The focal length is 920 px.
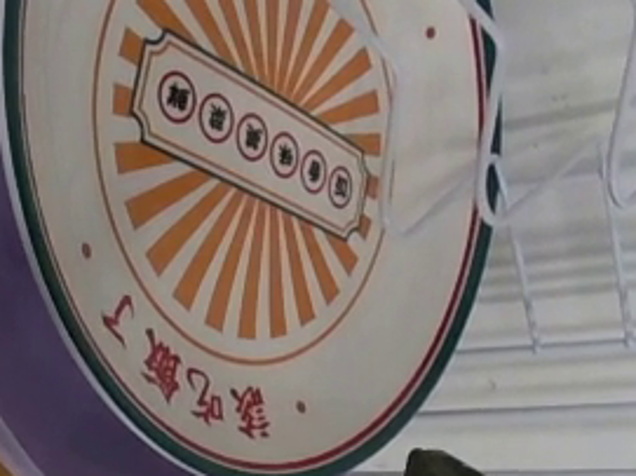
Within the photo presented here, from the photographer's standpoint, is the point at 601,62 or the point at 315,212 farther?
the point at 601,62

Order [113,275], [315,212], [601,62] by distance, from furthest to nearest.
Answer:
[601,62], [315,212], [113,275]

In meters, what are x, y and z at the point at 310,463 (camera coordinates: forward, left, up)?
(0.228, 0.002, -0.057)

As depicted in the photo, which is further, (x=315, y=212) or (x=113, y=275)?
(x=315, y=212)

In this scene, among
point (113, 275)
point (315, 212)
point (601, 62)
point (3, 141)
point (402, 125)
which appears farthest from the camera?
point (601, 62)

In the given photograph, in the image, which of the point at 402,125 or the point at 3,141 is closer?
the point at 3,141

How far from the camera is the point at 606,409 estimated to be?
353 millimetres

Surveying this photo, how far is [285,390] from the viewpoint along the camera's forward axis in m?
0.233

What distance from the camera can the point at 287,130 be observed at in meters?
0.237

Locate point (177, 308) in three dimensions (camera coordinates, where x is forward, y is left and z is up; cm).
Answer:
(20.6, 3.2, -1.6)

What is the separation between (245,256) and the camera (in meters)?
0.226

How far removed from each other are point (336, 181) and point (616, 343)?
14.2 cm

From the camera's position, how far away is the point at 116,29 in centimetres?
19.3

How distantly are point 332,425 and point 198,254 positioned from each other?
62 millimetres

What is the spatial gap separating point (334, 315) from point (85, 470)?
10.1cm

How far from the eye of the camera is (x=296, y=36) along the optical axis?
0.790 ft

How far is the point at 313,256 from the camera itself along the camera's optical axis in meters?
0.246

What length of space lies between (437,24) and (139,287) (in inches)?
5.30

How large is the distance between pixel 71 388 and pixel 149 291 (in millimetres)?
36

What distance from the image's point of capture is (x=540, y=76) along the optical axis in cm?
30.8

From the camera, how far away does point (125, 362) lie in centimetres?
18.5

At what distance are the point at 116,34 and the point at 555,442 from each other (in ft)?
0.823

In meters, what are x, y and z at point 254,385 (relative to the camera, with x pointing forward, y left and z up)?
(0.224, 0.016, -0.036)
